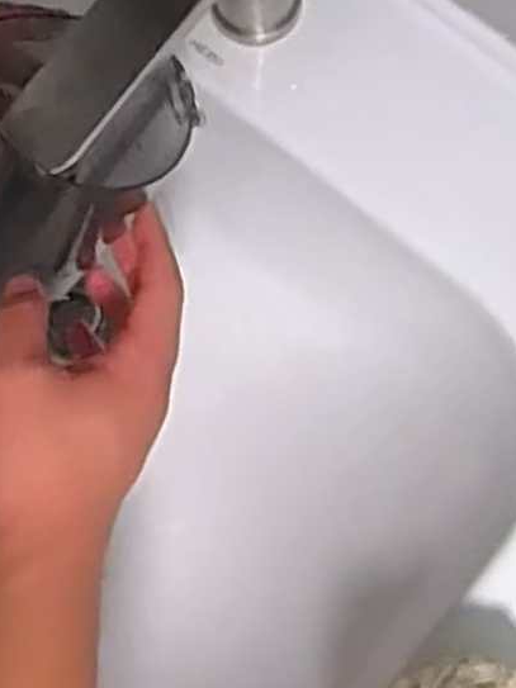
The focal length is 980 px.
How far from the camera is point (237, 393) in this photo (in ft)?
1.974

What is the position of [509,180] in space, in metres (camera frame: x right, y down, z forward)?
(0.130, -0.085, 0.511)

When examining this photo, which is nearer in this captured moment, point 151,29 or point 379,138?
point 151,29

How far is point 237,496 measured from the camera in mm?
579

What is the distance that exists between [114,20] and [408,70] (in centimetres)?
17.1

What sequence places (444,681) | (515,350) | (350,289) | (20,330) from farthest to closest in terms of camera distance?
(350,289)
(515,350)
(444,681)
(20,330)

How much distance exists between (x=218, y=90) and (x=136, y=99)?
0.356 feet

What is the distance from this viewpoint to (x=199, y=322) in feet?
2.028

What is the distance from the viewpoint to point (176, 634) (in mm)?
549

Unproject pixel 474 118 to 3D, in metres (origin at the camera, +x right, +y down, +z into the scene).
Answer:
(0.113, -0.118, 0.510)

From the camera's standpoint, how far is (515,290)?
51.2cm

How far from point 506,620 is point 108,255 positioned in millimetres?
258

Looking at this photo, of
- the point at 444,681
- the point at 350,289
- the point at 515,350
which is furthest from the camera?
the point at 350,289

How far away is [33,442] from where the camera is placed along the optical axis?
372 mm

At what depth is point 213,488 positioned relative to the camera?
58.7 centimetres

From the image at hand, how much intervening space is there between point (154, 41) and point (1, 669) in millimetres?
258

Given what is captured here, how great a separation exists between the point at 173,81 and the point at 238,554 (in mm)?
268

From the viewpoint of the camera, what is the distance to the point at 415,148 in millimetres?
521

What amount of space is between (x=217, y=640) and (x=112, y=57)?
0.313 meters

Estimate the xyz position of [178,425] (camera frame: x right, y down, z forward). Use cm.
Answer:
(-5.0, 5.0, 60.9)

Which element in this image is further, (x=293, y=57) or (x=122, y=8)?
(x=293, y=57)

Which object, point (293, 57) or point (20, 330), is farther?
point (293, 57)

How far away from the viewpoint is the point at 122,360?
1.287ft
